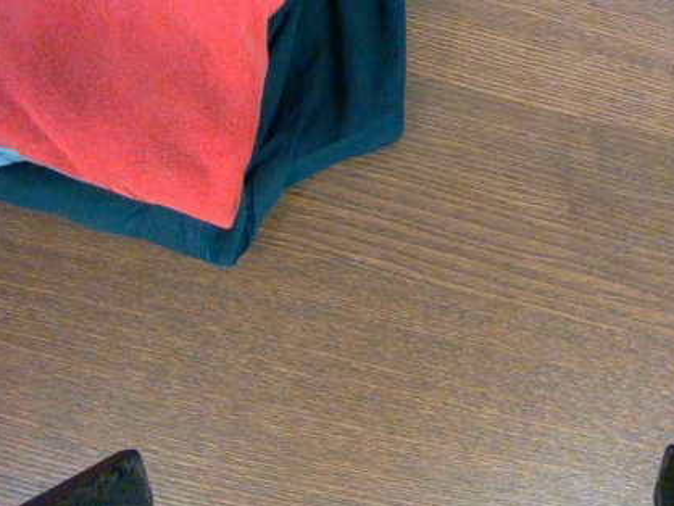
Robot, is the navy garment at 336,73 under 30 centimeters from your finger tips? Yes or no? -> yes
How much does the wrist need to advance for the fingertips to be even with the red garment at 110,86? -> approximately 10.1 centimeters
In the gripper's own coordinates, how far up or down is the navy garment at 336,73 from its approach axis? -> up 5.6 centimeters
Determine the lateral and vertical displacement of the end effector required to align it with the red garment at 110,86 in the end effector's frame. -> left 9.1 centimeters / up 5.9 centimeters
